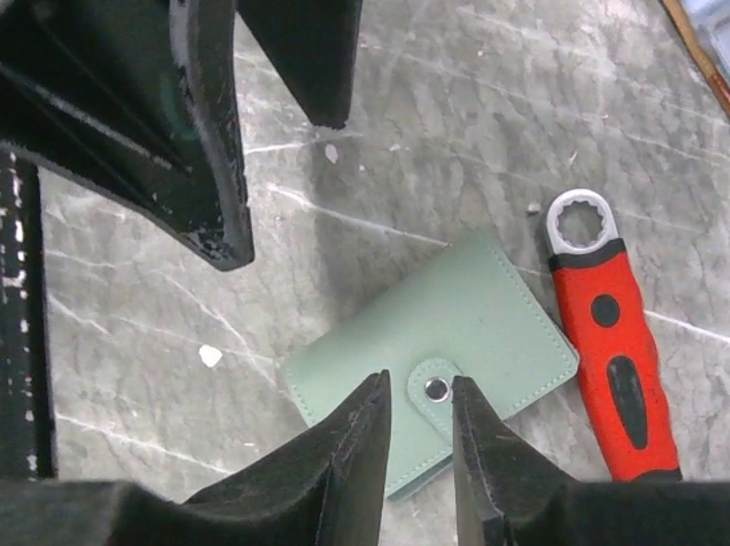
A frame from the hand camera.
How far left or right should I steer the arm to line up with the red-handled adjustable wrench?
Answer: Right: 7.1 centimetres.
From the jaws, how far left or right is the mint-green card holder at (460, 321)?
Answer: Right: 1.3 centimetres.
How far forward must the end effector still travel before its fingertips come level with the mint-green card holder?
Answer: 6.9 centimetres.
